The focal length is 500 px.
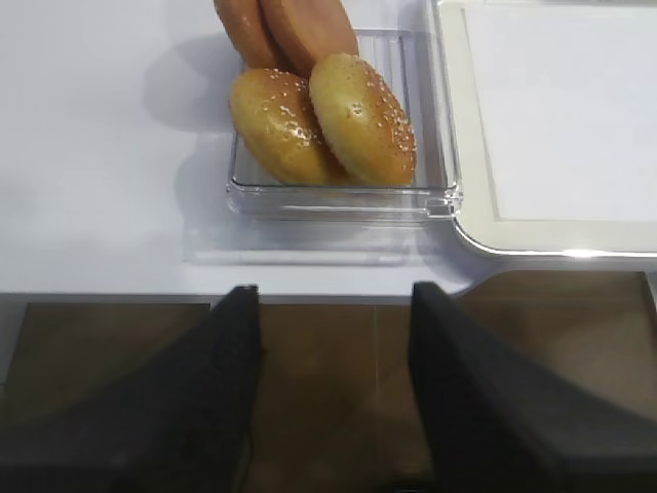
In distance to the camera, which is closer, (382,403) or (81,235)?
(81,235)

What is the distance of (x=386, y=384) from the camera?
1063 millimetres

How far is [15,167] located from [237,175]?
0.555 feet

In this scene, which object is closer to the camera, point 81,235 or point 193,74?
point 81,235

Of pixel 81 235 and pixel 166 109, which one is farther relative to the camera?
pixel 166 109

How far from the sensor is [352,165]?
11.09 inches

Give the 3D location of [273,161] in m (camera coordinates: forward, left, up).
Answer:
(0.282, 0.031, 0.034)

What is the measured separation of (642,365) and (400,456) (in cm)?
57.2

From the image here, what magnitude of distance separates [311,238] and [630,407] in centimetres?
105.2

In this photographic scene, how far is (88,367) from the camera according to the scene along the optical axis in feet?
3.392

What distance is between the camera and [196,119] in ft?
1.202

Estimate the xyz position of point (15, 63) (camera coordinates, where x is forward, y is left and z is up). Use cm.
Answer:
(38.6, 23.9, 12.2)

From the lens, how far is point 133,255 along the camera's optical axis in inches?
12.52

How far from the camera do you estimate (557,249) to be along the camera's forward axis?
1.045ft

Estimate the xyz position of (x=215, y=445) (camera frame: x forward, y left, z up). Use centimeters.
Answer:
(8.0, 1.8, -3.5)

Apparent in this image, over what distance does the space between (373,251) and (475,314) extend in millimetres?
897

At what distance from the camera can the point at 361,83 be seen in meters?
0.286

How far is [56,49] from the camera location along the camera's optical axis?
0.393 metres

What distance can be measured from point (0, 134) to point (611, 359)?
3.912 feet

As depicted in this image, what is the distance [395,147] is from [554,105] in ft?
0.537

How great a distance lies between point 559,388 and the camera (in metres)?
0.073

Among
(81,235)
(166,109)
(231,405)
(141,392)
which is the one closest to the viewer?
(141,392)

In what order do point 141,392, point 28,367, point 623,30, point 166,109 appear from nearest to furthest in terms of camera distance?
1. point 141,392
2. point 166,109
3. point 623,30
4. point 28,367
